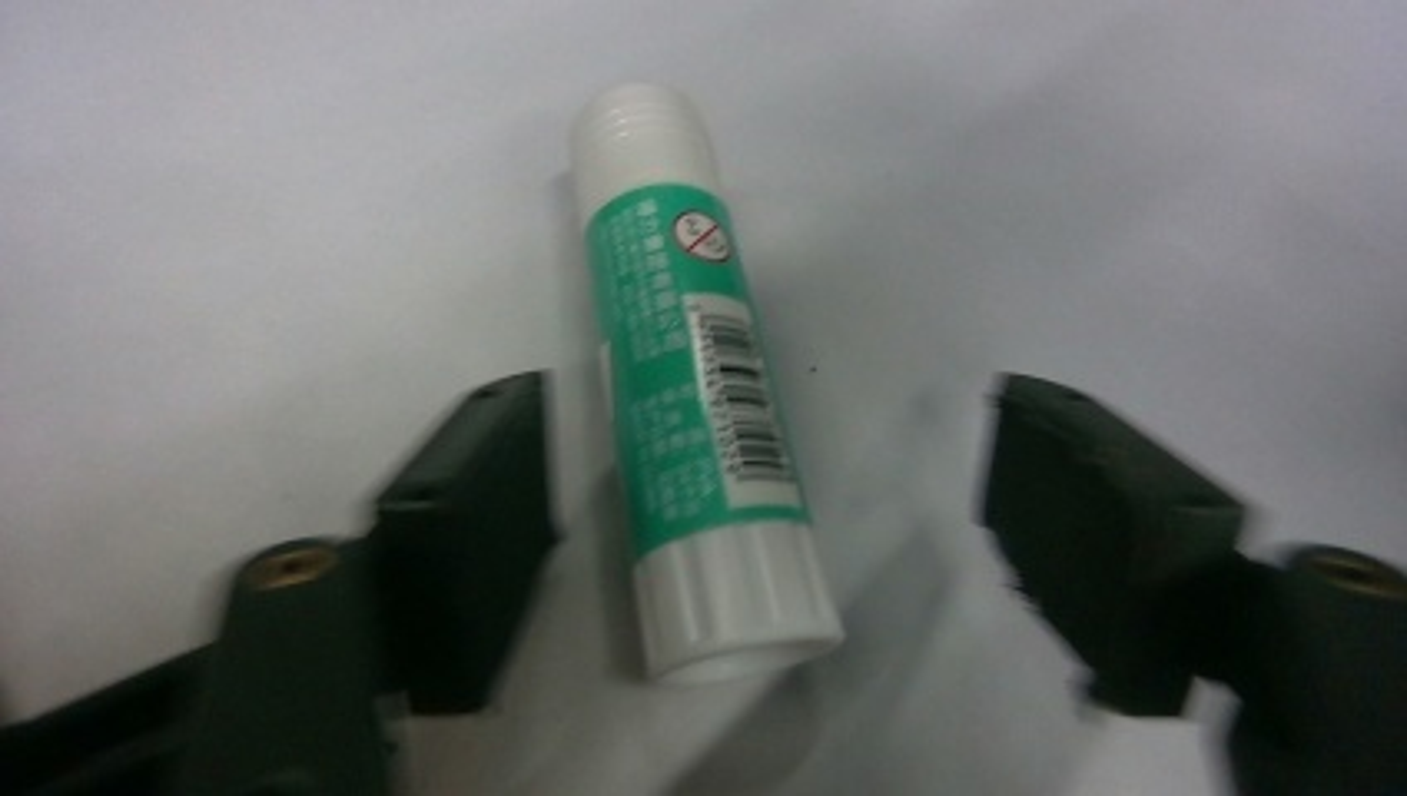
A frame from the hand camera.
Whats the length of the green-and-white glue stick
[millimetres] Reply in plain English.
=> Best guess, 97 mm.
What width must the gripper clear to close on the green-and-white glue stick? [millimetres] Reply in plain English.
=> Something like 23 mm.
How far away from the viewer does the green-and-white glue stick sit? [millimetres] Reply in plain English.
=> About 94 mm.
